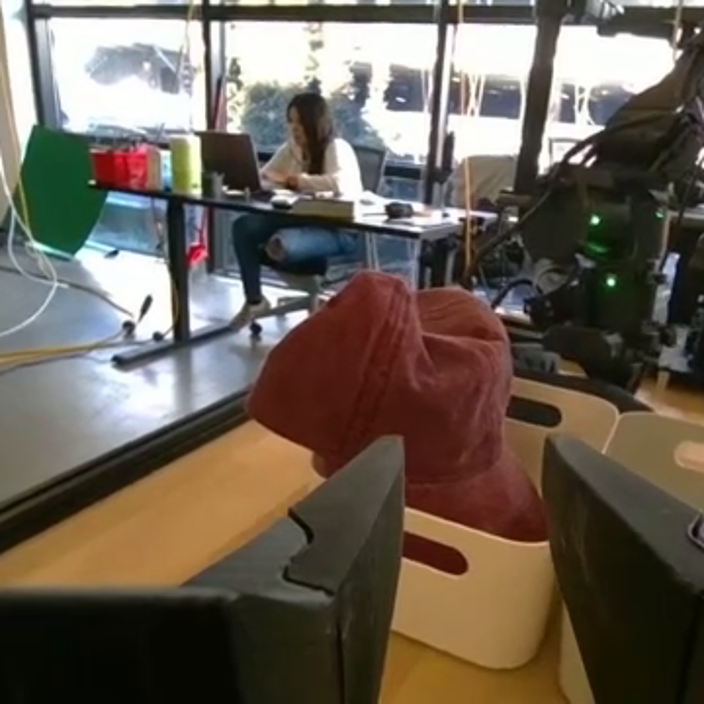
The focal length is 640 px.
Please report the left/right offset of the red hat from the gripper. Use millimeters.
In the left-right direction, the red hat is displaced from the claw by 23 mm to the left.

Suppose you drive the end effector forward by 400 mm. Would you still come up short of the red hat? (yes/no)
no

